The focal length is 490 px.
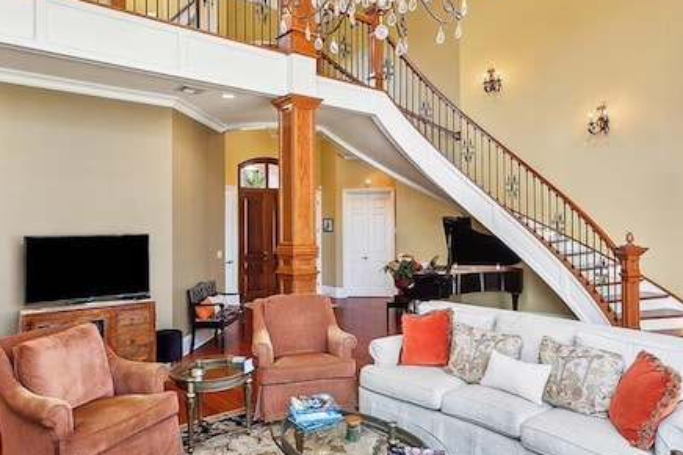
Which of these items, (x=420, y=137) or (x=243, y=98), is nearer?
(x=243, y=98)

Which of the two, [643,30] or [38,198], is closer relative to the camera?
[38,198]

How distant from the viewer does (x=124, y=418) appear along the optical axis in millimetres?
2857

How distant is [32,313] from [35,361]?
2.04m

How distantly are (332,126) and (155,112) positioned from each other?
224cm

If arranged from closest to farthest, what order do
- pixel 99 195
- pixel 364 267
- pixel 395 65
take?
pixel 99 195 < pixel 395 65 < pixel 364 267

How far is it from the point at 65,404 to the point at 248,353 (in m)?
3.51

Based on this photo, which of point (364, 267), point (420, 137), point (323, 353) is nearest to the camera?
point (323, 353)

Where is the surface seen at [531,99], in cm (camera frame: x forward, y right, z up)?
(731, 286, 192)

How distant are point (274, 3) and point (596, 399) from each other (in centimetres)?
815

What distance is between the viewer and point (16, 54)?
12.7 ft

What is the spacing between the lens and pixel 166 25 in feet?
13.6

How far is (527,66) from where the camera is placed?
7.34 m

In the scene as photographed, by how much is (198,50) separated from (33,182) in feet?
6.92

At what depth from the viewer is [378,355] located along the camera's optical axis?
12.7ft

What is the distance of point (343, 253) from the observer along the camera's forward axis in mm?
10106

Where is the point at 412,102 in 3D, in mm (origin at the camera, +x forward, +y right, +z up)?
(8214, 1204, 2103)

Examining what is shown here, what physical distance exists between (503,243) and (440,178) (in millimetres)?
1173

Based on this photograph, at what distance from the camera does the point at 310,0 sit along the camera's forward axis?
5.10 metres

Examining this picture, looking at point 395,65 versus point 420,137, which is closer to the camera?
point 420,137

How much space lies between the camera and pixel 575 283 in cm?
548

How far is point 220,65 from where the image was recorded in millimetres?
4502

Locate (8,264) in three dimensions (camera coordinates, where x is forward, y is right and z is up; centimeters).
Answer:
(467, -314, -34)
